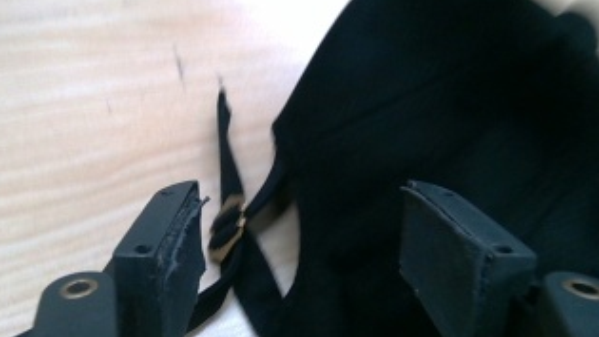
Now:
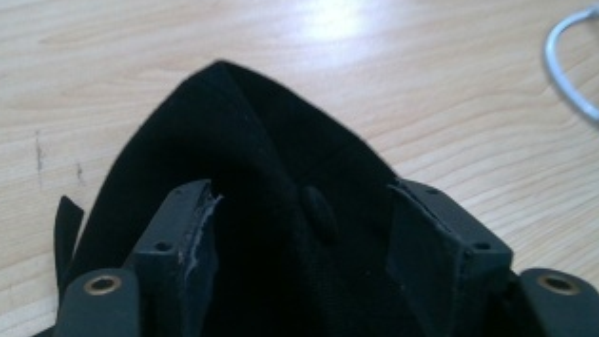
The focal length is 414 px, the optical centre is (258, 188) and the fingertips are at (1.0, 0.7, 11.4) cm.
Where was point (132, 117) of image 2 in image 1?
[263, 38]
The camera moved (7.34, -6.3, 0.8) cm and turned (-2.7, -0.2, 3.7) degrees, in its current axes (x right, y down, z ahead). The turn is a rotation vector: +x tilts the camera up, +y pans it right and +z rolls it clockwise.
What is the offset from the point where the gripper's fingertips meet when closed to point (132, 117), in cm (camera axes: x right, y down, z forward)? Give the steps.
Match in image 1: (263, 38)
Lens distortion: small
With the camera's turn undone = (263, 38) rotated by (2.7, 0.2, -3.7) degrees = (254, 15)
Parallax in x = 254 - 132 = 122 px
Pixels from centre = 254 - 258 = -4 px
Depth = (focal length * move right - pixels from centre * move ahead) / parallax = (414 * 7.34 - (-4) * 0.8) / 122 = (3038.76 - (-3.2)) / 122 = 3041.96 / 122 = 24.9 cm
Right of the camera = (x - centre x) * depth / focal length = (132 - 258) * 24.9 / 414 = -7.6 cm
Down from the camera = (y - centre y) * depth / focal length = (117 - 188) * 24.9 / 414 = -4.3 cm
From the fingertips = (right, down, depth) - fingertips = (-7.6, -4.3, 24.9) - (1.0, 0.7, 11.4) = (-8.6, -5.0, 13.5) cm
Is that point where the fingertips would close? no
